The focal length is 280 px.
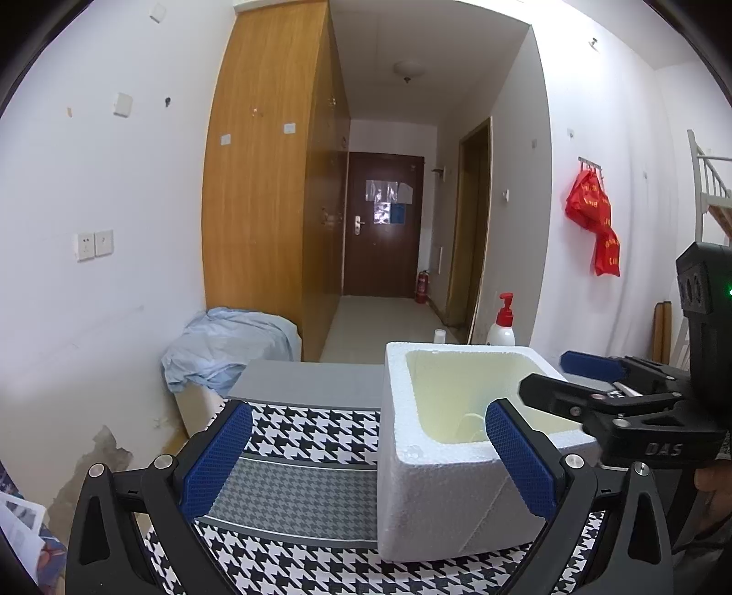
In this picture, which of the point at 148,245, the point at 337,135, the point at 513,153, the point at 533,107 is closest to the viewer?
the point at 148,245

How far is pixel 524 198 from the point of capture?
4.633 ft

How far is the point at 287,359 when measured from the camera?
4.341 ft

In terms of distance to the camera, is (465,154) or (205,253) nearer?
(205,253)

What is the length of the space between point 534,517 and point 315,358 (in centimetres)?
185.6

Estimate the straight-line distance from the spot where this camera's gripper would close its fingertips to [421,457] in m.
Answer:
0.056

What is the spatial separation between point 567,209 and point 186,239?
1.965 m

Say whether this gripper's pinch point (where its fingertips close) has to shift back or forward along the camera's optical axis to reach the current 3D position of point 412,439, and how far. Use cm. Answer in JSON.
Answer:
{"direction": "forward", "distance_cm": 2.9}

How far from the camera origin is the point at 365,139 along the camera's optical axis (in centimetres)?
332.9

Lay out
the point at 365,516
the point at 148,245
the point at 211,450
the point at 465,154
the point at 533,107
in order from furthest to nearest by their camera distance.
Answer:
the point at 465,154, the point at 533,107, the point at 148,245, the point at 365,516, the point at 211,450

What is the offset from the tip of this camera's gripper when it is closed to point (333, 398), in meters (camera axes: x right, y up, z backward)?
(-0.059, -0.102, -0.336)

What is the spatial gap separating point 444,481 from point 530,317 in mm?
1538

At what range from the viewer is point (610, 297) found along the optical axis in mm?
1307

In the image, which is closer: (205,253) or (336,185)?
(205,253)

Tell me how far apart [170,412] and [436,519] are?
1.379 meters

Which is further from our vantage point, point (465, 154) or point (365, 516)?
point (465, 154)

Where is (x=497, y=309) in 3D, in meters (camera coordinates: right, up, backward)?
(0.909, 0.063, -1.844)

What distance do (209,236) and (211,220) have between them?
0.088m

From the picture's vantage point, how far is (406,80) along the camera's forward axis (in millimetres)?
1973

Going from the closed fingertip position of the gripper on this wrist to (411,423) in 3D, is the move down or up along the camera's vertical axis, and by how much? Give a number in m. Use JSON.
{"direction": "down", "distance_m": 0.034}

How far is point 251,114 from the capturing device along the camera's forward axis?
3.578 feet

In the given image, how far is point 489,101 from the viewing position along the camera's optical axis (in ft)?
5.341

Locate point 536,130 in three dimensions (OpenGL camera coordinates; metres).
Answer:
(0.980, 1.096, -1.146)

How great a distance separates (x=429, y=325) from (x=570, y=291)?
5.867 feet

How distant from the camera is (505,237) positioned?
1.696 metres

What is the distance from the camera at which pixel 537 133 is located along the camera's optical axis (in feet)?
3.756

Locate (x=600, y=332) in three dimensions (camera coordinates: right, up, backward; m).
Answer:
(1.519, -0.088, -1.384)
